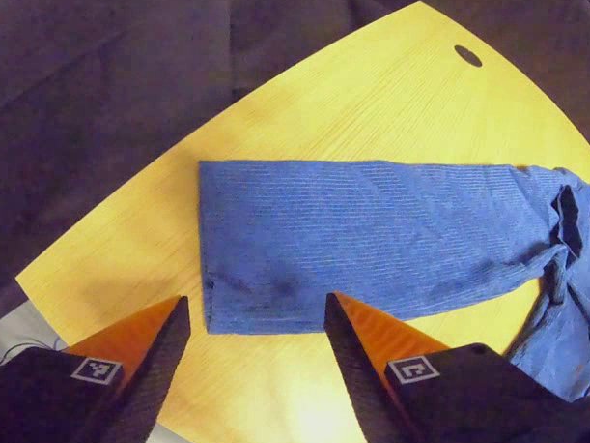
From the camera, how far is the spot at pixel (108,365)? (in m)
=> 0.072 m.
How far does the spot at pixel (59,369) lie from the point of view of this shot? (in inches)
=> 2.4 in.
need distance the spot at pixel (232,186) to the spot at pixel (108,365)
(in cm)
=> 17.2 cm.
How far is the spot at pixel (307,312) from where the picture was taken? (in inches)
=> 8.1 in.
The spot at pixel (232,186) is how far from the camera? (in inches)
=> 8.8 in.
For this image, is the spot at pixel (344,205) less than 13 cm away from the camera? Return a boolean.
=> False
